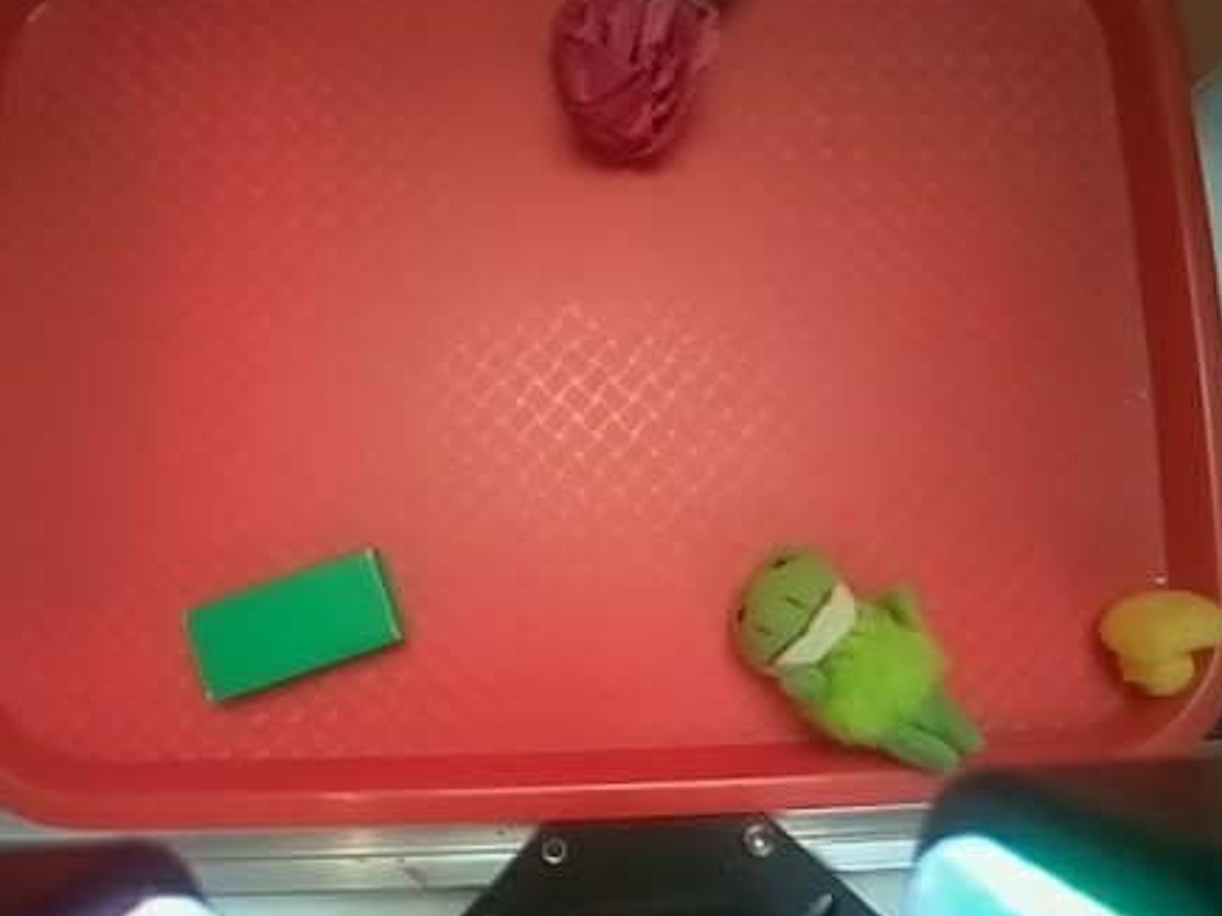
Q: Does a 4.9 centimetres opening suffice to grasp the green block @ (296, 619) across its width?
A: Yes.
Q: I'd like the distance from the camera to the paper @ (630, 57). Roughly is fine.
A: About 27 centimetres.
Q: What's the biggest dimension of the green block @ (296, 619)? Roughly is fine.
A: About 6 centimetres.
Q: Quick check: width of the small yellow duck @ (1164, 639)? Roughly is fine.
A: About 3 centimetres.
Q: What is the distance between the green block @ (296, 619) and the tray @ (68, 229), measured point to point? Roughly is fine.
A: About 15 centimetres.
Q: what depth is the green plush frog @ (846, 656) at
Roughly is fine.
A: About 27 centimetres.
